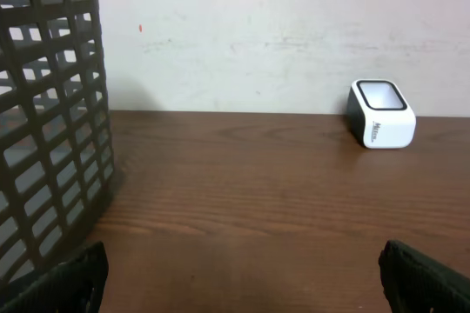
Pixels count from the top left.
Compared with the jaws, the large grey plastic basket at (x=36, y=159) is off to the left.
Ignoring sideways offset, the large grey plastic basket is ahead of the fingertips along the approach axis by 11.2 cm.
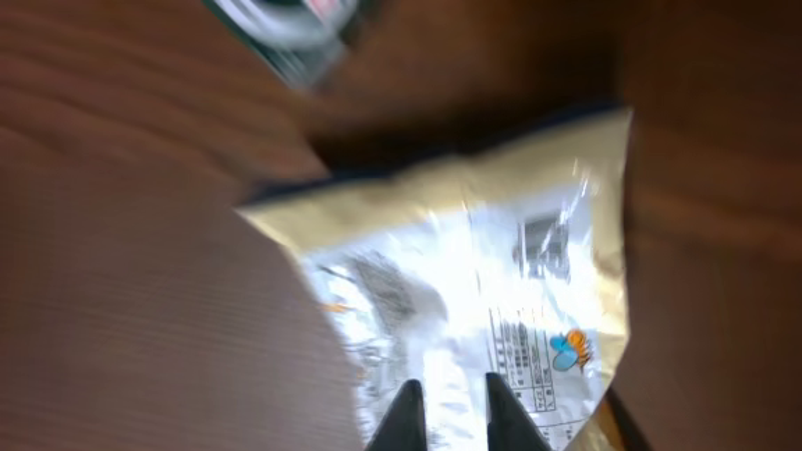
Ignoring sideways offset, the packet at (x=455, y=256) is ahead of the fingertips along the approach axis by 9.7 cm.
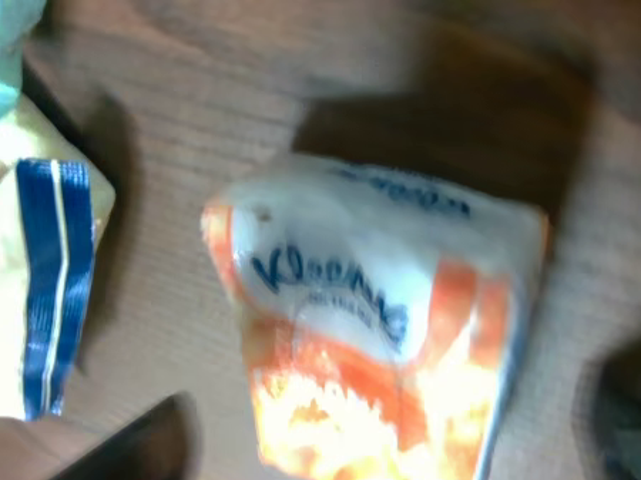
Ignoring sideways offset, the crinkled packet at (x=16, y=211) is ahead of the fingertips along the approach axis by 2.2 cm.
